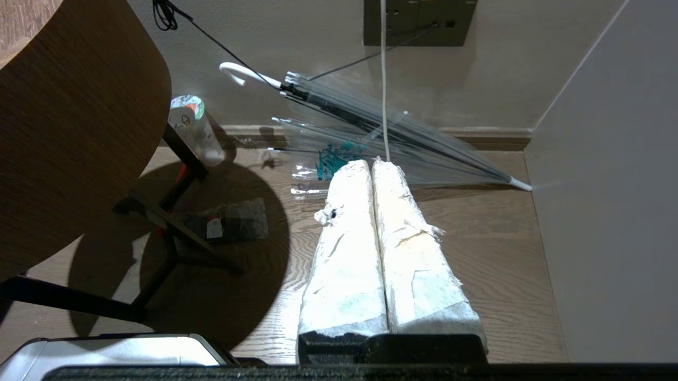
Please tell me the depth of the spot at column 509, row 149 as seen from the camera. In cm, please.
88.3 centimetres
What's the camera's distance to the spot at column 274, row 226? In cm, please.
82.8 centimetres
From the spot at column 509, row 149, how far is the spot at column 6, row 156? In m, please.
0.940 metres
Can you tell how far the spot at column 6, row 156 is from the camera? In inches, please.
10.0 inches
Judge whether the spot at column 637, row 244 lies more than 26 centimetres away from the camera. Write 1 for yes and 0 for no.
1
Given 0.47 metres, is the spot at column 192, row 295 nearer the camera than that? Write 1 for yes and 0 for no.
0
